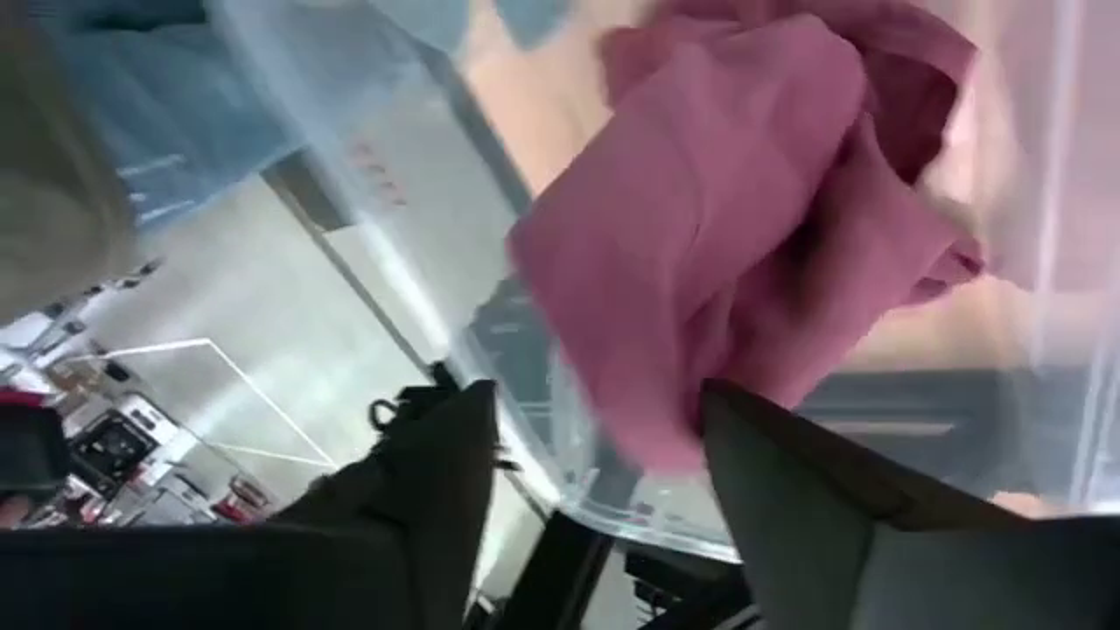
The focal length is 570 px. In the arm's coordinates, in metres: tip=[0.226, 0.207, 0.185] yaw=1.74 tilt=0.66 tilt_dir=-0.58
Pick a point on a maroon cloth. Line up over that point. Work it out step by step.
Maroon cloth: at (753, 228)
Where the gripper would land: (659, 326)
Offset right in the picture ~ 0.010 m
Offset up in the picture ~ 0.004 m
Picture right, in the arm's axes = (cos(yaw), sin(yaw)) = (cos(1.74), sin(1.74)) = (-0.168, 0.986)
Picture up, in the arm's axes = (-sin(yaw), cos(yaw)) = (-0.986, -0.168)
Move = offset right * picture right + offset up * picture up = 0.010 * (-0.168, 0.986) + 0.004 * (-0.986, -0.168) = (-0.006, 0.009) m
New position = tip + move = (0.226, 0.207) + (-0.006, 0.009) = (0.220, 0.216) m
Distance to move = sqrt((-0.006)**2 + 0.009**2) = 0.011 m
Lined up before moving (within 0.02 m)? 0.011 < 0.02, so yes
